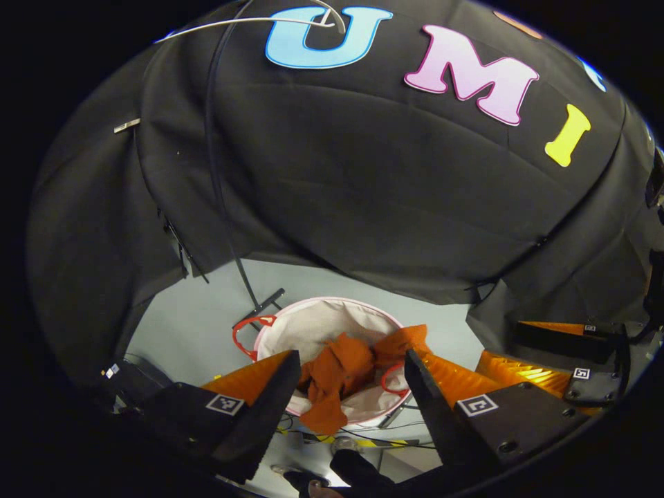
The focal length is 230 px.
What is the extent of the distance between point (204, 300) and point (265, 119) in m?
0.971

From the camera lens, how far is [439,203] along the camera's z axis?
0.550 metres

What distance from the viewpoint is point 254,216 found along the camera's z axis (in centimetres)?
81.3

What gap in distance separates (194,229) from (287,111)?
28.65 inches

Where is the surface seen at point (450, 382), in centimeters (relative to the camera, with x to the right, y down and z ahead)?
(6.5, 8.6, 9.0)

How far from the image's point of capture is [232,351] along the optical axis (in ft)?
2.759

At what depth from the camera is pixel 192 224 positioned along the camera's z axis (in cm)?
85.7

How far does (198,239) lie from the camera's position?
3.033ft

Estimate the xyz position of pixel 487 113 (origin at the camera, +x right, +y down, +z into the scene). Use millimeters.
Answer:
(355, -373, 329)

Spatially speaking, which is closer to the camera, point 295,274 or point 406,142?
point 406,142

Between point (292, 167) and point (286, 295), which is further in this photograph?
point (286, 295)

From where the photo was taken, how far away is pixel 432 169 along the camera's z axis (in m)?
0.489

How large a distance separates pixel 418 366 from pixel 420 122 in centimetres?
53.2

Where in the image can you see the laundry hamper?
(319, 328)

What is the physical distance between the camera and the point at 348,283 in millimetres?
1017

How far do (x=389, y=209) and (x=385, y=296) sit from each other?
506 millimetres

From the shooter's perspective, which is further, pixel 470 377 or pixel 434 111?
pixel 434 111

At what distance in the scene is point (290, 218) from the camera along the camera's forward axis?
762 millimetres

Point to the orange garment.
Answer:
(343, 370)
